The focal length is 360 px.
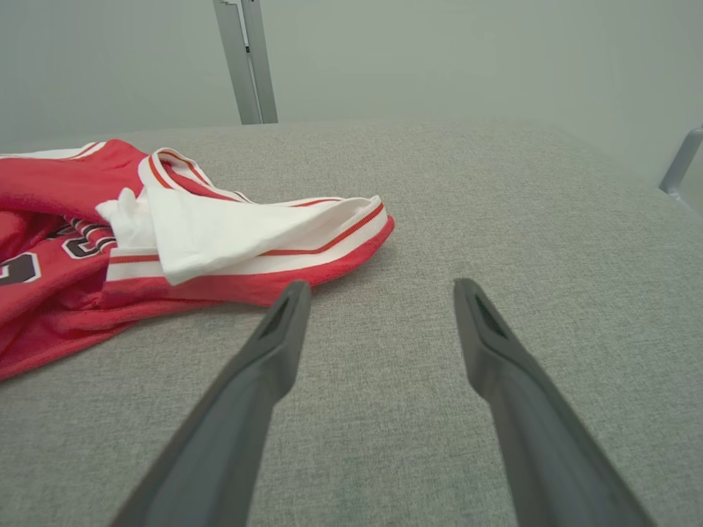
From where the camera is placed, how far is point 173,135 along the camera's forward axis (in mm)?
397

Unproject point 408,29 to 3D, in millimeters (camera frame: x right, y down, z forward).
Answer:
(99, -411, 620)

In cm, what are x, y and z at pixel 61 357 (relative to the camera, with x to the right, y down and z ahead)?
(-15.1, 4.9, 18.9)

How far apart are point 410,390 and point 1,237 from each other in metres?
0.241

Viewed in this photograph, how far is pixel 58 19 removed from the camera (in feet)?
1.868

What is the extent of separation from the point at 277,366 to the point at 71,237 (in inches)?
7.50

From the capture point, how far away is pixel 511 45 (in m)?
0.648

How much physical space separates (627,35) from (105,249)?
91.4cm

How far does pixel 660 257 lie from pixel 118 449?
350mm

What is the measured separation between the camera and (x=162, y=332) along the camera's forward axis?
7.82 inches

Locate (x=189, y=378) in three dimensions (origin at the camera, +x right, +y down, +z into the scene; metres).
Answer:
(-0.080, 0.057, 0.182)

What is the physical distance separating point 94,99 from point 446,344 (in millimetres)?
771

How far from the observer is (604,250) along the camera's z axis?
25.1 cm

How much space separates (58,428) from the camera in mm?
166

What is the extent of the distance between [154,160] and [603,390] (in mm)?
308

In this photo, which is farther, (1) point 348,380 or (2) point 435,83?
(2) point 435,83

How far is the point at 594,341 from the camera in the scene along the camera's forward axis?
19.6cm

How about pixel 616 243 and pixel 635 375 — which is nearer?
pixel 635 375

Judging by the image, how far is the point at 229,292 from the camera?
197 mm

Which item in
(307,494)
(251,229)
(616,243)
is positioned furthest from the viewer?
(616,243)

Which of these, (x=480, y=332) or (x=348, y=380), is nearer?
(x=480, y=332)

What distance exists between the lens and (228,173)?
322 millimetres

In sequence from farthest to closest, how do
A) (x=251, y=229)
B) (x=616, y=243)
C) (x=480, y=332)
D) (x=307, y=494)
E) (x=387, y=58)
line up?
(x=387, y=58) → (x=616, y=243) → (x=251, y=229) → (x=307, y=494) → (x=480, y=332)
